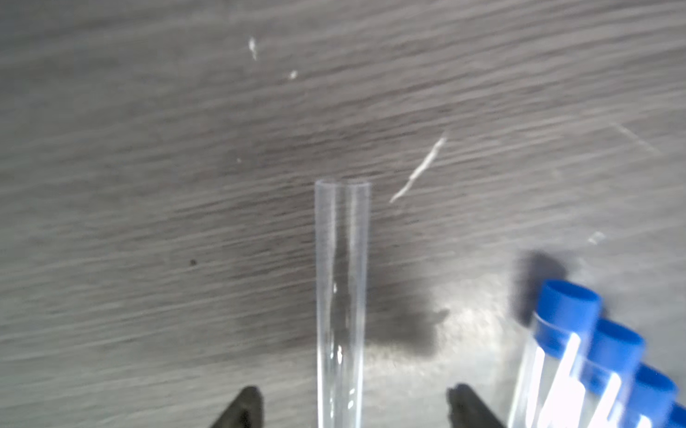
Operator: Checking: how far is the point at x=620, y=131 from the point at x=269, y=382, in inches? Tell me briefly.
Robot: Estimated: 5 inches.
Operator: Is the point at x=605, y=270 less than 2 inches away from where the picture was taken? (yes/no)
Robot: no
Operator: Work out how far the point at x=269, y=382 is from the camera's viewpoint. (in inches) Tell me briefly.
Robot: 4 inches, roughly.
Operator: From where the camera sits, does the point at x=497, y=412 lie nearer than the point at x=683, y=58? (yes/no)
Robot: no
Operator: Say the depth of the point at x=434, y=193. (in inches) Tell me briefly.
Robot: Depth: 4 inches.
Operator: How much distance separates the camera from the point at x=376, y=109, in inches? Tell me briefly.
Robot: 4 inches from the camera.
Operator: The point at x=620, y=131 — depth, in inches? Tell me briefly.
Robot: About 4 inches from the camera.
